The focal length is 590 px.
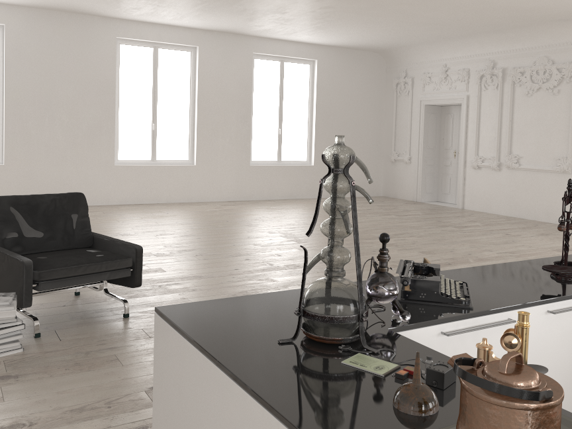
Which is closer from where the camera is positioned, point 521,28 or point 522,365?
point 522,365

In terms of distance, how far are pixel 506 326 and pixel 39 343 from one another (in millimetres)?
3308

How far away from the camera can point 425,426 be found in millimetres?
1358

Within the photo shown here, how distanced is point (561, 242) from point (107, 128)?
8.73 metres

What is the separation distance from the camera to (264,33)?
12844mm

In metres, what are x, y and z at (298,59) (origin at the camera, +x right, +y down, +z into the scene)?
(0.30, -3.80, 14.15)

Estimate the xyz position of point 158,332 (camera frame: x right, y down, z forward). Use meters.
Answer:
(-0.46, 0.42, 2.17)

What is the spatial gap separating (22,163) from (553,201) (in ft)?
33.8

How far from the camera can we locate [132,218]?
411 inches

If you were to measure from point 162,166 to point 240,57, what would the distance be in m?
3.09

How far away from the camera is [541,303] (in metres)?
2.44

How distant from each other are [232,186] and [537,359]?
11.4 meters

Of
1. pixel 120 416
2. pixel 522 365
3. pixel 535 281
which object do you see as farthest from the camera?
pixel 120 416

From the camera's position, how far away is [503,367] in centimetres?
101

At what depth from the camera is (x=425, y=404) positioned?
141 cm

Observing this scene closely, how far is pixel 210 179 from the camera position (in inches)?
522

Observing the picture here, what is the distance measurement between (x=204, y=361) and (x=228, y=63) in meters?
12.0

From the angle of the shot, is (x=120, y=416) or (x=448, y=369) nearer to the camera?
(x=448, y=369)

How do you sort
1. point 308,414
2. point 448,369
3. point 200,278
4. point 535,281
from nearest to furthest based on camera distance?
point 308,414 → point 448,369 → point 535,281 → point 200,278

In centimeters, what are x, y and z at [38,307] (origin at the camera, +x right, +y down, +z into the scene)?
(-212, 79, 513)

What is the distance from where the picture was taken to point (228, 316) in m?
2.11

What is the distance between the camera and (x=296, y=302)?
7.59 feet

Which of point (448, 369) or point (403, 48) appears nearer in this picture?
point (448, 369)
